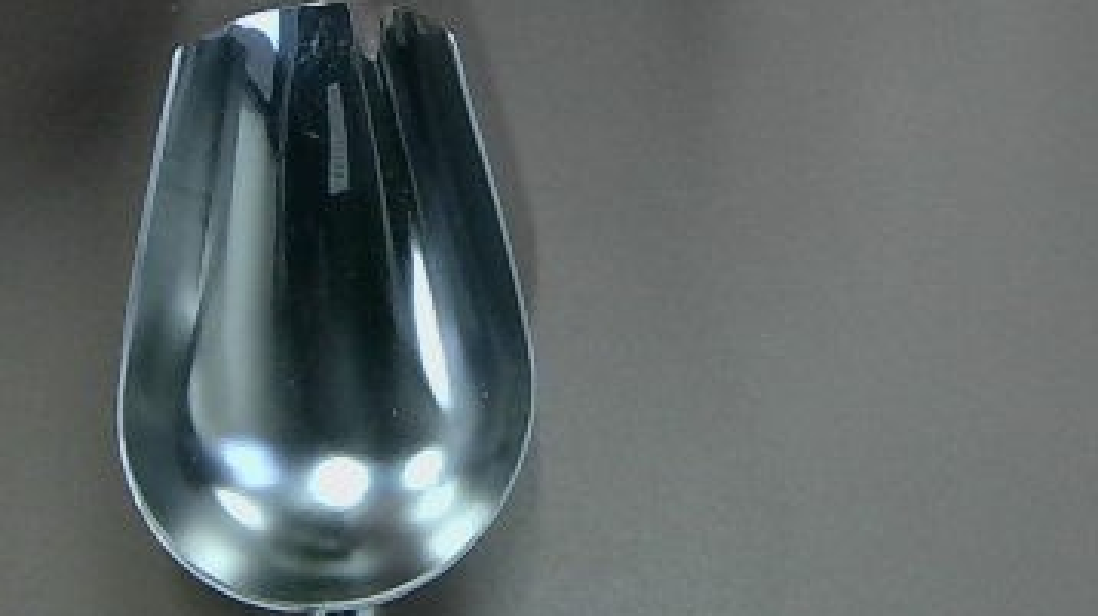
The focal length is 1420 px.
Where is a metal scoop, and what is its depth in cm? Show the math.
Position in the image: (323, 406)
Endpoints: (121, 425), (529, 425)
Size in the image = 529 - 121 = 408 px
Actual size ~ 9.7 cm
Distance = focal length * actual size / size in the image = 1420 * 9.7 / 408 = 33.8 cm
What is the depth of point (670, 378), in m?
0.379
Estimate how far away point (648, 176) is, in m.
0.380
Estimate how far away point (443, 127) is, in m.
0.362
